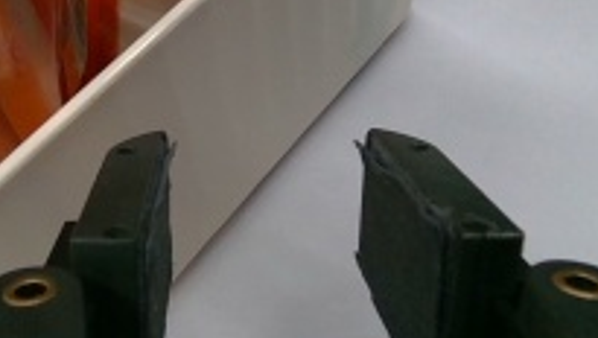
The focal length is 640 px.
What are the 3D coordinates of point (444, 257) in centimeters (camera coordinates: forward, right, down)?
(7.6, 1.6, 1.0)

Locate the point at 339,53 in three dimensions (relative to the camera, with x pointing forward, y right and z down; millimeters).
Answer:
(204, 12, -37)

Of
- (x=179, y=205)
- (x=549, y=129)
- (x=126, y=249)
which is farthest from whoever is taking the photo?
(x=549, y=129)

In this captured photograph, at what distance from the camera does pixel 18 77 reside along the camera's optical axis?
4.25 inches

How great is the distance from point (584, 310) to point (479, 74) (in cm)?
17.4

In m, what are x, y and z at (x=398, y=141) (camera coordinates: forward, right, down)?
(0.098, 0.014, -0.004)

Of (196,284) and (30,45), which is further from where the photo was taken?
(196,284)

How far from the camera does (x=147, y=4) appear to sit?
0.853ft

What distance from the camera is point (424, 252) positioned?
0.081 metres

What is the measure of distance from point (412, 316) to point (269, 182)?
12.9cm

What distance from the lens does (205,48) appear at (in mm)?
136

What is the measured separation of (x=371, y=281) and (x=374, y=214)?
0.011m

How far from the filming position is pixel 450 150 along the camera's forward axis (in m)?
0.214

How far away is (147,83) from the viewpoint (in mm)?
124

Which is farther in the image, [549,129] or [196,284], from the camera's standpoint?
[549,129]

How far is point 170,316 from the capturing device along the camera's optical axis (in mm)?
185

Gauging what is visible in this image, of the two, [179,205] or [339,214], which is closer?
[179,205]

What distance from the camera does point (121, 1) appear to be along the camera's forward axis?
266 millimetres

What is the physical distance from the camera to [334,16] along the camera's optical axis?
0.185m

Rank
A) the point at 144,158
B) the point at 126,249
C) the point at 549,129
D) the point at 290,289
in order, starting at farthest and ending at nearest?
the point at 549,129 → the point at 290,289 → the point at 144,158 → the point at 126,249

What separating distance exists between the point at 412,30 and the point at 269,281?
0.116 meters

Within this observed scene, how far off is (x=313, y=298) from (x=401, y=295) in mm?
100
